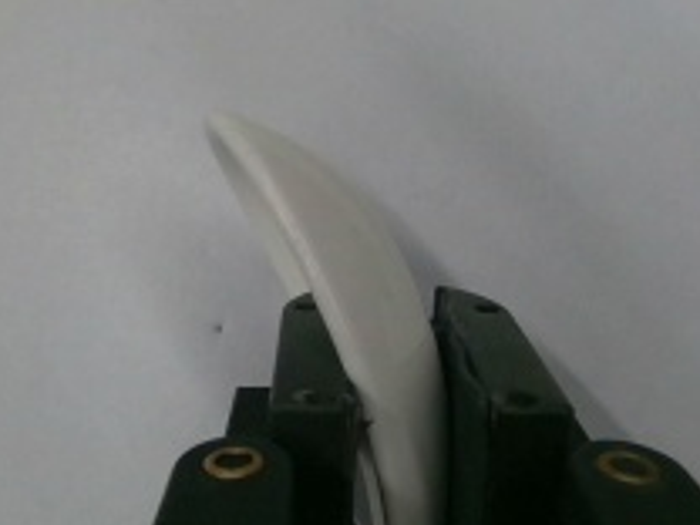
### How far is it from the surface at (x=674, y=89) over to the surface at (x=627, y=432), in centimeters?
roughly 5.7 cm

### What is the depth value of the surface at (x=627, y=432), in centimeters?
roughly 10.4 cm

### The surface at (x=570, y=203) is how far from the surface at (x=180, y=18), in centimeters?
roughly 7.5 cm

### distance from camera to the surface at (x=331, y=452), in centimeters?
roughly 7.3 cm

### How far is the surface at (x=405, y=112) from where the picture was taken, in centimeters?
roughly 12.2 cm

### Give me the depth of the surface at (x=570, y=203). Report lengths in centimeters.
roughly 11.6 cm

